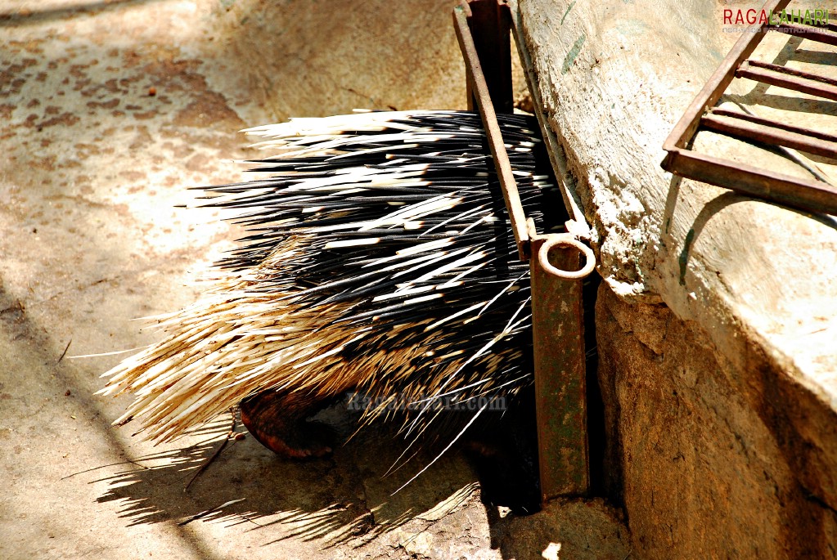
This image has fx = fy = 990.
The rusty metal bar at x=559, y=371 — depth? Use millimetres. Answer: 1075
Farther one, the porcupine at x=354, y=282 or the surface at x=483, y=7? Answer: surface at x=483, y=7
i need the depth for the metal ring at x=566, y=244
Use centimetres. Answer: 99.3
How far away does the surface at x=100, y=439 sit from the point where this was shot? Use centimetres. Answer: 132.4
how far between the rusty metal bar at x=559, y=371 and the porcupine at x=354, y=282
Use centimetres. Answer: 25.1
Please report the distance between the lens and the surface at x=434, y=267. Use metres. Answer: 1.133
